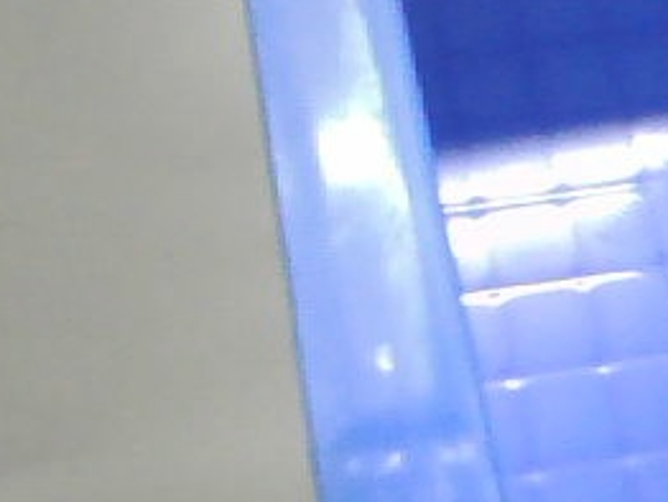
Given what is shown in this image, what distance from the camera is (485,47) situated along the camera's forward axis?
0.311 meters

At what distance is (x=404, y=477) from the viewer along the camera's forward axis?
116 millimetres

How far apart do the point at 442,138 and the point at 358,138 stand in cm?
15.4

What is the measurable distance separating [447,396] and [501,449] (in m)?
0.137

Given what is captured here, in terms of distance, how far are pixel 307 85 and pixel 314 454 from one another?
50 millimetres

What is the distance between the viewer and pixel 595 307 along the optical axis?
0.276 m

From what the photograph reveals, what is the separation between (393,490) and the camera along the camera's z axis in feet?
0.379

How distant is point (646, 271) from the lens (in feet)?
0.914

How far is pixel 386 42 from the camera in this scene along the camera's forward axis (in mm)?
155

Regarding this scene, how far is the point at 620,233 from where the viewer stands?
0.932 ft

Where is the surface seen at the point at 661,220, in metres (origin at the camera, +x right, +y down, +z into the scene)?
(0.076, -0.007, 0.285)

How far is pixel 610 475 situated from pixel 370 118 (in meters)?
0.135

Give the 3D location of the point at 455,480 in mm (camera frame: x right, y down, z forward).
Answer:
(11, 21, 116)

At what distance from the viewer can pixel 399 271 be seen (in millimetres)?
135

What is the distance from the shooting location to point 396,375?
0.127 metres

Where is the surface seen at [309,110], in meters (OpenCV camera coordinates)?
(-0.003, -0.017, 0.152)
